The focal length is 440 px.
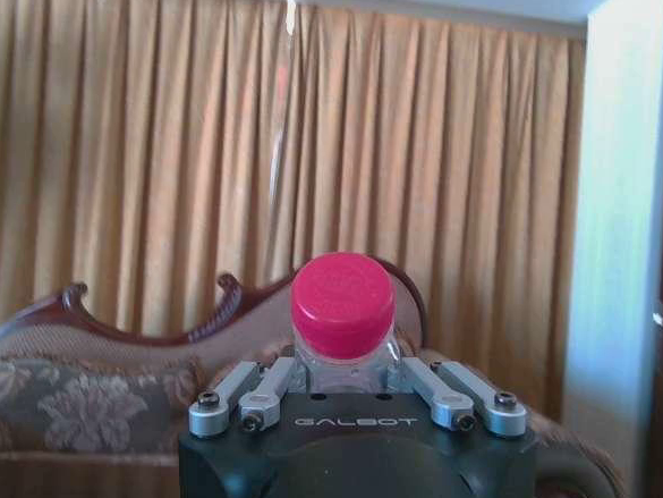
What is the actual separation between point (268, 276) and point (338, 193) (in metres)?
0.569

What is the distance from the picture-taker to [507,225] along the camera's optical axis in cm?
245.2

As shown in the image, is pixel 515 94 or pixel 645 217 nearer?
pixel 645 217

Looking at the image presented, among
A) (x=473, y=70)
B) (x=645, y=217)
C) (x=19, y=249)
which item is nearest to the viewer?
(x=645, y=217)

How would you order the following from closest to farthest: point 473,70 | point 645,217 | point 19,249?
point 645,217, point 19,249, point 473,70

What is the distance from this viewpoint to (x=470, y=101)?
2422mm

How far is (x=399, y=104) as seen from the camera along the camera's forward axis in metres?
2.379

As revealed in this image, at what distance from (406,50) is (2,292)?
2.404 meters

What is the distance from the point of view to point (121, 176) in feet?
7.128

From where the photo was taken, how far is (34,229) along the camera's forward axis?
2.127m

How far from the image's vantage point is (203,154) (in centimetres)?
220.8

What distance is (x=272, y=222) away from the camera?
7.377ft

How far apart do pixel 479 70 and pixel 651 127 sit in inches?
40.19

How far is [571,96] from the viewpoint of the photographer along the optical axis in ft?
8.161

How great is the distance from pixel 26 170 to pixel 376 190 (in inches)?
68.89

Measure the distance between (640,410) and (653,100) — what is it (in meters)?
1.121

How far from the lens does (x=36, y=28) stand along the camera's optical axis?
2103mm

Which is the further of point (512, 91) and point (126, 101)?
point (512, 91)

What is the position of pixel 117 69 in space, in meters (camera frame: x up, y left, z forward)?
(0.890, 1.062, 2.161)

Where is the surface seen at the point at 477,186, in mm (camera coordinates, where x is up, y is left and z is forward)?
(341, -799, 2445)

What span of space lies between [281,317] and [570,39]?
2.228 m

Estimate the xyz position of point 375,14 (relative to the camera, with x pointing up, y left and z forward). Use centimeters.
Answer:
(124.9, -23.5, 236.1)

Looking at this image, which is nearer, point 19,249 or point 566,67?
point 19,249
